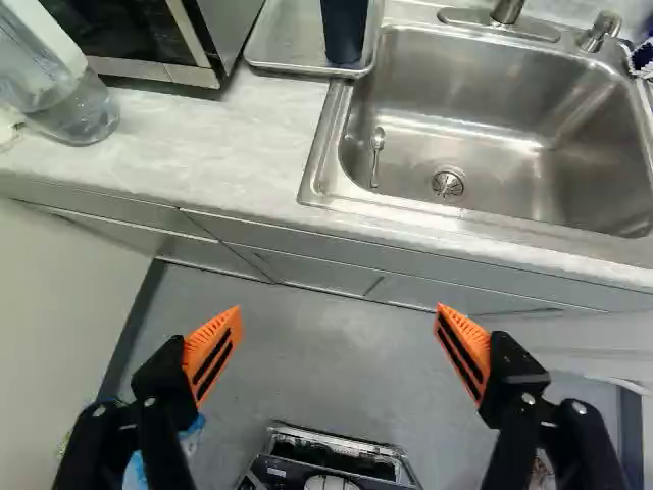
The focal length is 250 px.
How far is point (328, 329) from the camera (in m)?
1.06
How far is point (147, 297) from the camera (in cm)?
108.7
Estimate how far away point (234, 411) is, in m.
0.97
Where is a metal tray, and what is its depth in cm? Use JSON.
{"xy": [287, 41], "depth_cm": 43.7}
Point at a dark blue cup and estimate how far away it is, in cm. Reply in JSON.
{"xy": [343, 15], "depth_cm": 36.5}
